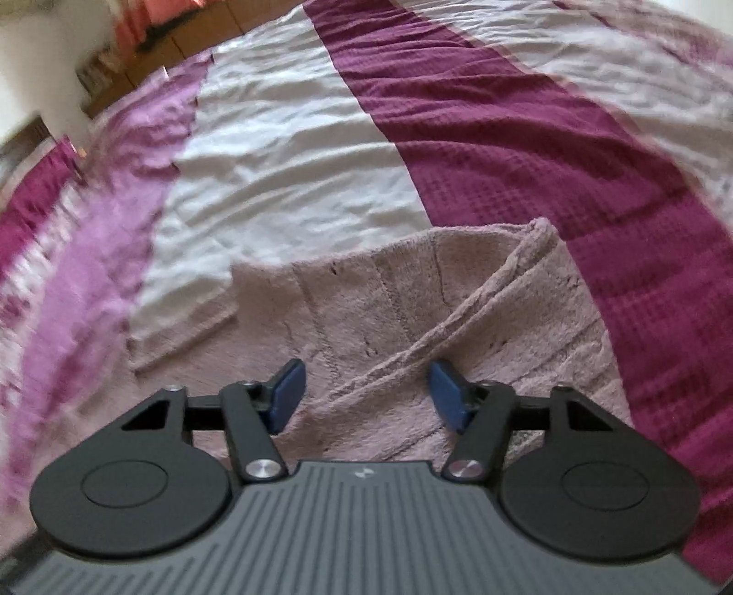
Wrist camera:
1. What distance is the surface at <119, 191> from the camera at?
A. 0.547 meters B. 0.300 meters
A
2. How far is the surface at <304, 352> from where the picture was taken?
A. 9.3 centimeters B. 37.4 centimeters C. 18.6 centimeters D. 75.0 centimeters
C
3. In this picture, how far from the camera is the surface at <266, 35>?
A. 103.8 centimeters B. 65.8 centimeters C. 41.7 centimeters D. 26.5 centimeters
B
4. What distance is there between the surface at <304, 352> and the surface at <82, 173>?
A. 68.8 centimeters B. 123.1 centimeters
B
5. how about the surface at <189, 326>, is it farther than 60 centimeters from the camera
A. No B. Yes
A
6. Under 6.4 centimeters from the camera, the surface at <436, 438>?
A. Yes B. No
B
